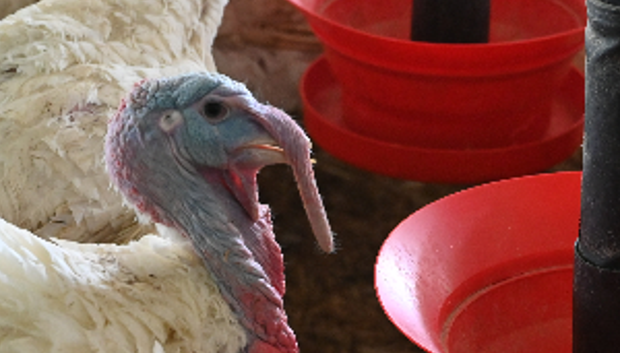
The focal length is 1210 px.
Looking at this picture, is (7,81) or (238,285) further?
(7,81)

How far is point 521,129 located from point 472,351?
0.63 m

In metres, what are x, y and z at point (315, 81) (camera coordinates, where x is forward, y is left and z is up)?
(2.53, -0.01, 0.19)

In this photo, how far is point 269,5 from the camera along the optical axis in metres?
3.27

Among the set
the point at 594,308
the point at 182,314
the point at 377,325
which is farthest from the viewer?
the point at 377,325

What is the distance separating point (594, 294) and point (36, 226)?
3.90ft

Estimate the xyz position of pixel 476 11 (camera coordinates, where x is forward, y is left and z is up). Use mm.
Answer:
(2226, -304, 303)

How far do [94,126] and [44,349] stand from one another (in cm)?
80

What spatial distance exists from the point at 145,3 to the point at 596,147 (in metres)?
1.45

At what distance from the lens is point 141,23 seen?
2.58 meters

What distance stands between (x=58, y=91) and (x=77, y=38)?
17cm

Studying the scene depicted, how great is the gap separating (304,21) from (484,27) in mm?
1076

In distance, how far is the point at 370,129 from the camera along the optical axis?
2192mm

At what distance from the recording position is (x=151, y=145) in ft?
5.83

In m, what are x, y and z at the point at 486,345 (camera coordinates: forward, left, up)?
(1.69, -0.25, -0.24)

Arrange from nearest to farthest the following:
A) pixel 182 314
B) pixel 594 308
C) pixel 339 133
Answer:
pixel 594 308, pixel 182 314, pixel 339 133

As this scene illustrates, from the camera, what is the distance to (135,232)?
91.4 inches

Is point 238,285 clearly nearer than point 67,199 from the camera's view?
Yes

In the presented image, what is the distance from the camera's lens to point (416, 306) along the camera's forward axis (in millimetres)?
1521

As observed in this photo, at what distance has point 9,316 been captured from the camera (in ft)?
5.31

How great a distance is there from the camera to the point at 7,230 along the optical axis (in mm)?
1717

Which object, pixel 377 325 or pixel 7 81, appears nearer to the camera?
pixel 7 81

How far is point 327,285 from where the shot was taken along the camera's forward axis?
329 centimetres
